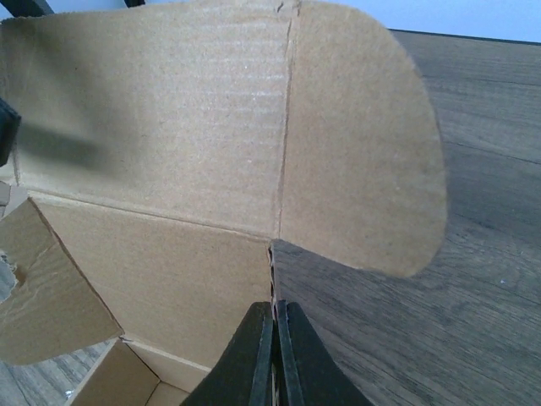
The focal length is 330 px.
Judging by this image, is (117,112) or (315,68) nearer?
(315,68)

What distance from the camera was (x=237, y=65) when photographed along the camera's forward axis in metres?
0.076

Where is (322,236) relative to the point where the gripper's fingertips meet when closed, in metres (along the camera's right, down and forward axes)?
(0.012, -0.026, -0.013)

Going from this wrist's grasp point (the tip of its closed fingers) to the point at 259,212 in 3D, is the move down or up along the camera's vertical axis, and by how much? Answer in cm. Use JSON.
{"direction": "up", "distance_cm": 3.2}

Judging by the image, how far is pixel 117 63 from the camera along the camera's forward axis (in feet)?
0.297

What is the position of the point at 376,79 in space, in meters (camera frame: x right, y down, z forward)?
(0.022, -0.025, 0.066)

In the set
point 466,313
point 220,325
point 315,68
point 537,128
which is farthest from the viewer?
point 537,128

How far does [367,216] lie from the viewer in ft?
0.252

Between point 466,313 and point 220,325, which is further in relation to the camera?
point 466,313

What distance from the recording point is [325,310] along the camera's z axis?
0.747 ft

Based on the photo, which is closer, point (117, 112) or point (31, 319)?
point (117, 112)

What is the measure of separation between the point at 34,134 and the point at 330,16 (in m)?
0.103

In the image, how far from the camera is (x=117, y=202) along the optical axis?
104mm

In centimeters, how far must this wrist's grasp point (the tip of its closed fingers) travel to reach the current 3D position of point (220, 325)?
3.2

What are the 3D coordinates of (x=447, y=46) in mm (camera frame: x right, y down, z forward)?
(206, -180, 377)

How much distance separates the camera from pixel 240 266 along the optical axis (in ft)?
0.314

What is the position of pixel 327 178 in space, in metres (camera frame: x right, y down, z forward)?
(0.014, -0.006, 0.077)

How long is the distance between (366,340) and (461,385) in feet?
0.182

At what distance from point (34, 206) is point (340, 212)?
11.2 centimetres

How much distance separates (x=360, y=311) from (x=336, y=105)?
0.185 m

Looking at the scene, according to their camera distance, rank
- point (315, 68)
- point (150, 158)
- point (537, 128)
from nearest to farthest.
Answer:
1. point (315, 68)
2. point (150, 158)
3. point (537, 128)

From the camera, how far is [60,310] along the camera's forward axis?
0.140 meters

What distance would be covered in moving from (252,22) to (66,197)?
0.087 meters

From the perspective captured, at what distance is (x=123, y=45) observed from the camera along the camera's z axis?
8.8cm

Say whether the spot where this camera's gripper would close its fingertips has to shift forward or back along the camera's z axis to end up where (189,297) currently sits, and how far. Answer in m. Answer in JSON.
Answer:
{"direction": "forward", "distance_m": 0.021}

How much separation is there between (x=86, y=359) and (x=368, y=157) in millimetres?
263

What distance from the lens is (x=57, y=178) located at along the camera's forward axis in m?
0.112
